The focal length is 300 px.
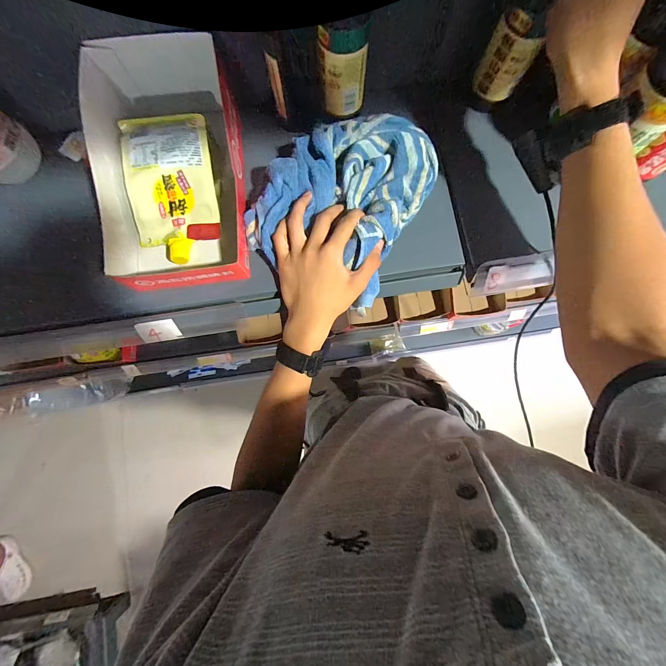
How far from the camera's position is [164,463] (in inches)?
63.00

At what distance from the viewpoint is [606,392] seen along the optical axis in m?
0.268

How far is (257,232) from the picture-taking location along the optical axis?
14.78 inches

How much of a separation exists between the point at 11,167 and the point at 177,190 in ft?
0.716

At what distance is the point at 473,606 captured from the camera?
0.144 m

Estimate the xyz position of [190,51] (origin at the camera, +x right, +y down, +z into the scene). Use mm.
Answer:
(-185, -365, 386)

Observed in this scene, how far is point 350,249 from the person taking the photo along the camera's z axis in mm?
368

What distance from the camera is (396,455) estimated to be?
27.0 centimetres

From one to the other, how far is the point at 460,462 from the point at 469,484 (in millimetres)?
27

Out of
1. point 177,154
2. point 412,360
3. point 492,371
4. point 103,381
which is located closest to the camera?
point 177,154

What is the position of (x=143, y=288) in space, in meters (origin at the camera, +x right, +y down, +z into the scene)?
(-0.241, -0.057, 0.379)

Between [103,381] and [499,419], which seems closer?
[499,419]

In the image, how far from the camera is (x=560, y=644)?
12.7 cm

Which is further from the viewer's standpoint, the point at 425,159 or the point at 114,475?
the point at 114,475

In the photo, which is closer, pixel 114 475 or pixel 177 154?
pixel 177 154

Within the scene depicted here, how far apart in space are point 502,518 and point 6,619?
238.3 cm

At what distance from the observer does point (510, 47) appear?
0.355m

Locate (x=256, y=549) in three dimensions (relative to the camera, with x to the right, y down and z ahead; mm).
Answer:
(-58, 165, 227)

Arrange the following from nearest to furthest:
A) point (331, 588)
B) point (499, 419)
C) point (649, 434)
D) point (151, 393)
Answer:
1. point (331, 588)
2. point (649, 434)
3. point (499, 419)
4. point (151, 393)

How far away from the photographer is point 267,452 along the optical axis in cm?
38.5

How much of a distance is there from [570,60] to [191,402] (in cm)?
168.8

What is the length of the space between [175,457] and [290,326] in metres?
1.634

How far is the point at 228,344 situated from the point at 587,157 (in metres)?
0.922
